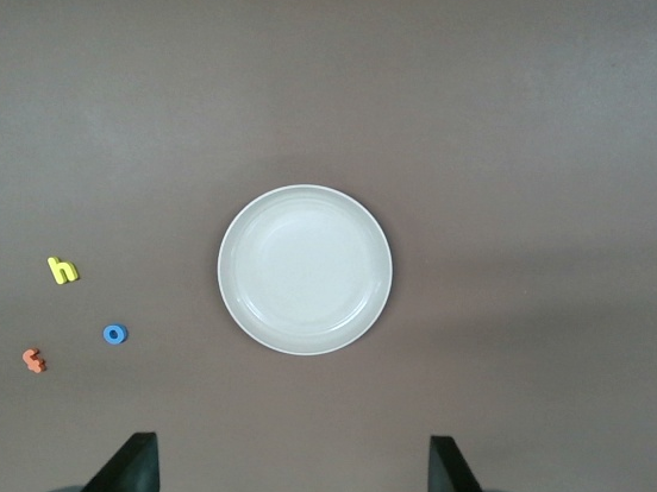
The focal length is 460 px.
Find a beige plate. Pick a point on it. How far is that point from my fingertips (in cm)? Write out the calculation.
Where the fingertips would meet: pixel (297, 446), depth ≈ 16.4 cm
Beige plate: pixel (305, 269), depth ≈ 54.2 cm
Ahead = object depth - fingertip depth = 54.2 - 16.4 = 37.8 cm
Right of the fingertips ≈ -1.6 cm
Down from the fingertips ≈ -7.1 cm
Straight-line distance = √(ahead² + right² + down²) = √(37.8² + (-1.6)² + (-7.1)²) = 38.5 cm
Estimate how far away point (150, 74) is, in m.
0.504
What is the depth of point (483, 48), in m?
0.495
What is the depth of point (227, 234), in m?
0.513
